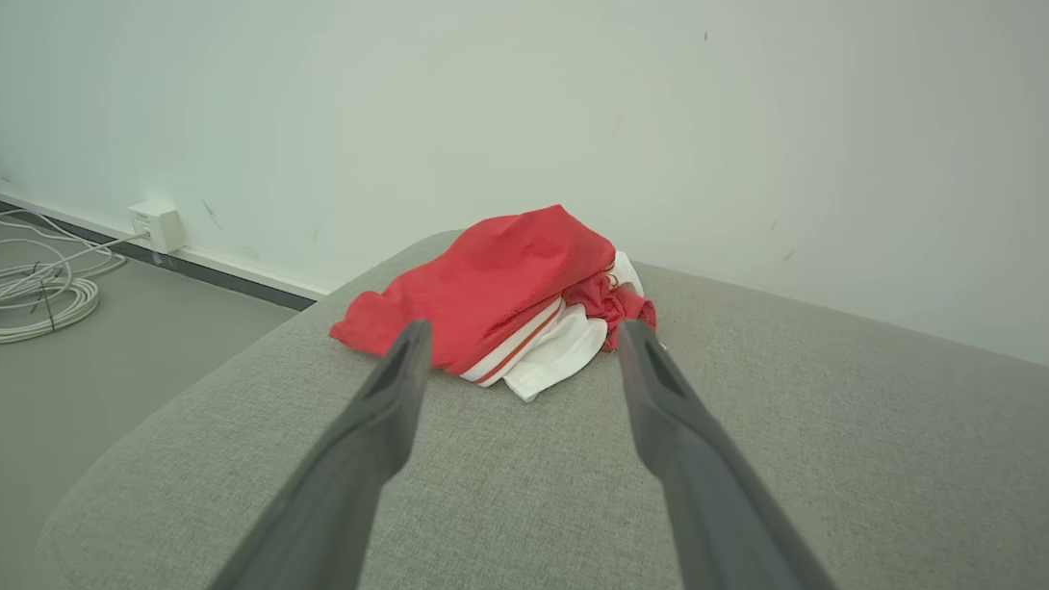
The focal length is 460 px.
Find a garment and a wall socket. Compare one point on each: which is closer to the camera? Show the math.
Garment: at (525, 295), depth: about 31.3 cm
Wall socket: at (154, 216), depth: about 90.1 cm
Compare the depths: 31.3 < 90.1
Closer: garment
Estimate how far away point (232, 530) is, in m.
0.220
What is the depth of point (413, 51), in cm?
61.9
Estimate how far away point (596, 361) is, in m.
0.338
